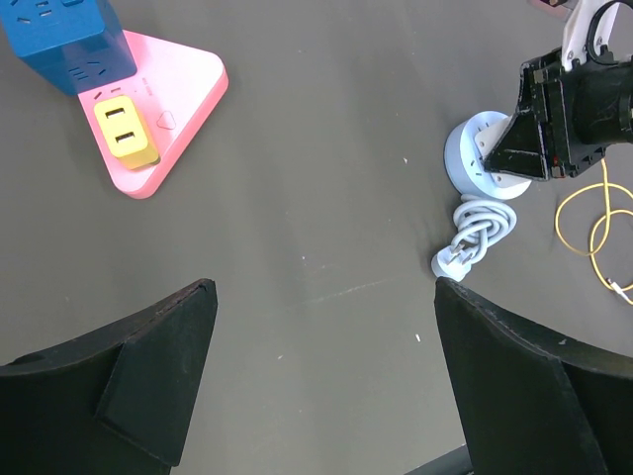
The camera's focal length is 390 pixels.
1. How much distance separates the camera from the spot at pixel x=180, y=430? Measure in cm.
roughly 11.4 centimetres
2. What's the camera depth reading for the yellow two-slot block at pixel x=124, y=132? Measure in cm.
roughly 26.1 centimetres
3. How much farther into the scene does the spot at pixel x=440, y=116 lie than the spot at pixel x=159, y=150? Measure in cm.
roughly 13.2 centimetres
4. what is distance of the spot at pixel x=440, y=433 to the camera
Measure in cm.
roughly 38.4 centimetres
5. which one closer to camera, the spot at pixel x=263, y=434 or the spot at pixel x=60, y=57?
the spot at pixel x=60, y=57
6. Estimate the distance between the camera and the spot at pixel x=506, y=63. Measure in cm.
roughly 48.1 centimetres
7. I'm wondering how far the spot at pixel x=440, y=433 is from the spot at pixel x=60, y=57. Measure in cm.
roughly 45.2 centimetres
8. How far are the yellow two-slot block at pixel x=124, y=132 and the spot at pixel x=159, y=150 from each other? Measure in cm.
roughly 4.6 centimetres
